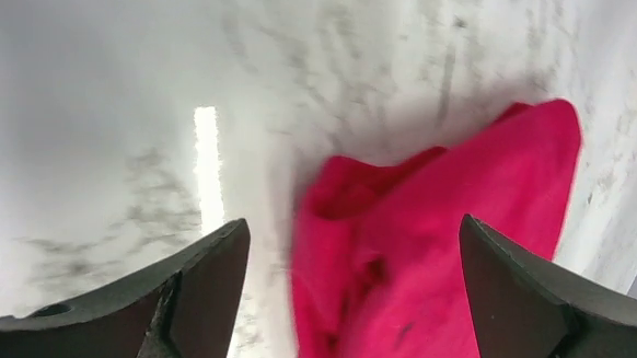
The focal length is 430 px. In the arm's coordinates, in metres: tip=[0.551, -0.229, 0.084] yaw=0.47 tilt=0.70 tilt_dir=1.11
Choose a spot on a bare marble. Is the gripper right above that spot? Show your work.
Bare marble: at (195, 50)
Where the gripper would land: (277, 157)
Error right in the image: about -0.027 m
Error up in the image: about 0.052 m
Image right, in the arm's axes = (cos(yaw), sin(yaw)) = (cos(0.47), sin(0.47)) = (0.892, 0.453)
Image up, in the arm's axes = (-sin(yaw), cos(yaw)) = (-0.453, 0.892)
Move = error right * image right + error up * image up = -0.027 * (0.892, 0.453) + 0.052 * (-0.453, 0.892) = (-0.048, 0.034) m
Target = tip + move = (0.551, -0.229) + (-0.048, 0.034) = (0.503, -0.195) m
Distance to move = sqrt((-0.048)^2 + 0.034^2) = 0.059 m
Lined up (within 0.02 m)? 0.059 >= 0.02, so no
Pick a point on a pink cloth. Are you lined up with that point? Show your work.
Pink cloth: at (385, 333)
Where the gripper would land: (277, 157)
Error right in the image: about 0.033 m
Error up in the image: about -0.093 m
Image right, in the arm's axes = (cos(yaw), sin(yaw)) = (cos(0.47), sin(0.47)) = (0.892, 0.453)
Image up, in the arm's axes = (-sin(yaw), cos(yaw)) = (-0.453, 0.892)
Move = error right * image right + error up * image up = 0.033 * (0.892, 0.453) + (-0.093) * (-0.453, 0.892) = (0.072, -0.068) m
Target = tip + move = (0.551, -0.229) + (0.072, -0.068) = (0.623, -0.297) m
Distance to move = sqrt(0.072^2 + (-0.068)^2) = 0.099 m
Lined up (within 0.02 m)? 0.099 >= 0.02, so no
